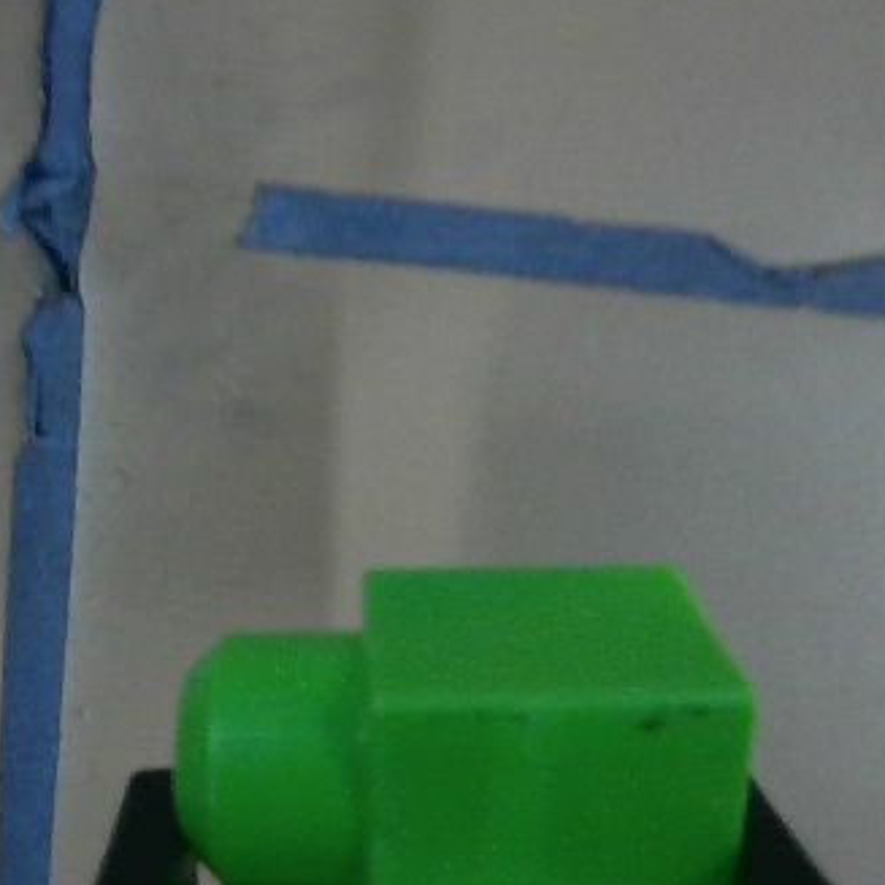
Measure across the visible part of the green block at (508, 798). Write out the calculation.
True size ≈ 5.9 cm
Edges: (177, 798), (745, 798)
Apparent size = 745 − 177 = 568 px
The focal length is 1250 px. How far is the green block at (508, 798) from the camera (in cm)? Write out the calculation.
Depth = focal length × true size ÷ apparent size = 1250 × 5.9 ÷ 568 = 13.0 cm
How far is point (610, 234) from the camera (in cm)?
19.2
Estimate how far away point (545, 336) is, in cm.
19.7
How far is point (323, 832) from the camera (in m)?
0.13
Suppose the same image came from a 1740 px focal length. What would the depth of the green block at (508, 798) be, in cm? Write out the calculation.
Depth = focal length × true size ÷ apparent size = 1740 × 5.9 ÷ 568 = 18.1 cm
